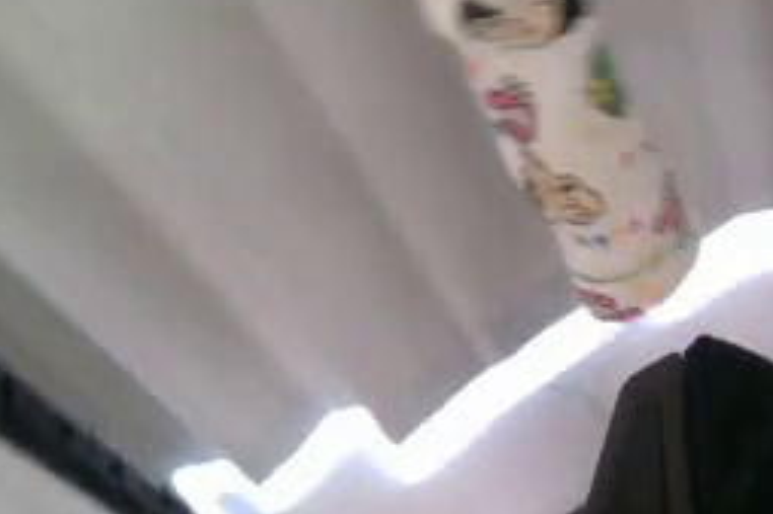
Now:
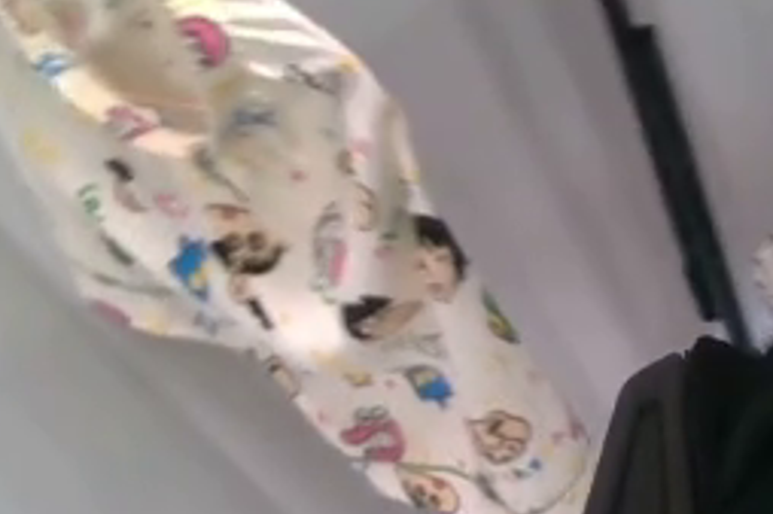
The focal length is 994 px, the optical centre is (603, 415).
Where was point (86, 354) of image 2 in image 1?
out of view
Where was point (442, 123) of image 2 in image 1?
out of view
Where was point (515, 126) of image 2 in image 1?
out of view
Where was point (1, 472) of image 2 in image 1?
[103, 70]
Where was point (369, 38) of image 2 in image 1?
out of view
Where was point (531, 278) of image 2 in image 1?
out of view
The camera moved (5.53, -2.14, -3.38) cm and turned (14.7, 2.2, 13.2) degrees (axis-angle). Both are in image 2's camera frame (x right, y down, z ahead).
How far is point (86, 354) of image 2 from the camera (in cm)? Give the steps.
Same point in image 1: out of view, so can't triangulate
Depth ≈ 94.4 cm
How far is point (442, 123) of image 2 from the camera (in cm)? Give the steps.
Same point in image 1: out of view, so can't triangulate
Depth ≈ 107.8 cm
